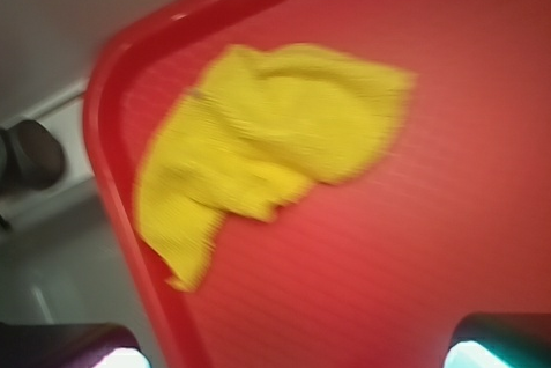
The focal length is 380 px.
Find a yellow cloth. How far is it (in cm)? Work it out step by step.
Position in the image: (273, 123)
Edges: (136, 221), (363, 61)
Apparent size = sqrt((363 - 136)^2 + (221 - 61)^2) = 278 px
True size ≈ 14.6 cm
Distance from the camera = focal length * true size / apparent size = 380 * 14.6 / 278 = 20.0 cm
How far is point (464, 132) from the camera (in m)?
0.194
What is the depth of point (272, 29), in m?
0.210
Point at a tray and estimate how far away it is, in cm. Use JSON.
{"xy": [516, 194], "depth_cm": 19.1}
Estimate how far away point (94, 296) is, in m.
0.238
